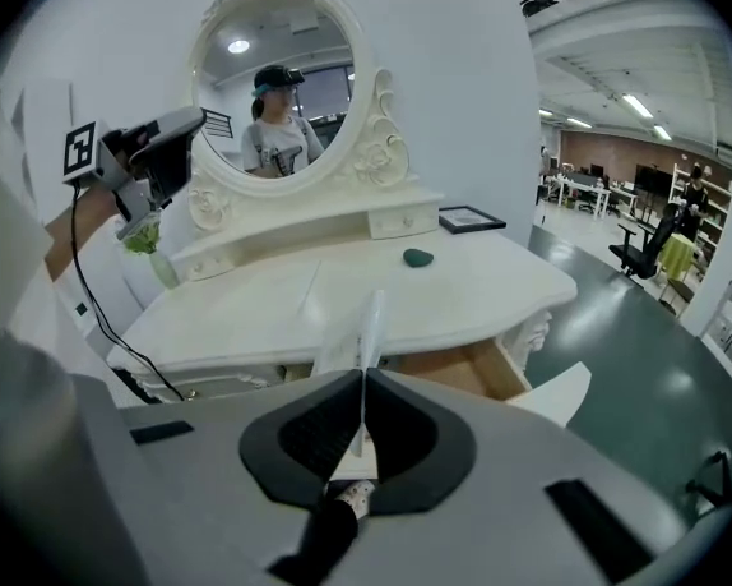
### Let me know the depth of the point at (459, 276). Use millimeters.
Approximately 278 mm.

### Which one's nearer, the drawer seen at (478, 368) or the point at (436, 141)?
The drawer seen at (478, 368).

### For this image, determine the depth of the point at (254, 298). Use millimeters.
Approximately 328 mm.

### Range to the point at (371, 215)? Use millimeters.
Approximately 411 mm.

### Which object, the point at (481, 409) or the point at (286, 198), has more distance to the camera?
The point at (286, 198).

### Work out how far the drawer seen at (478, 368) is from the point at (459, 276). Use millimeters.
Approximately 153 mm.

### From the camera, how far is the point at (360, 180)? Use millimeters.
Approximately 460 mm.

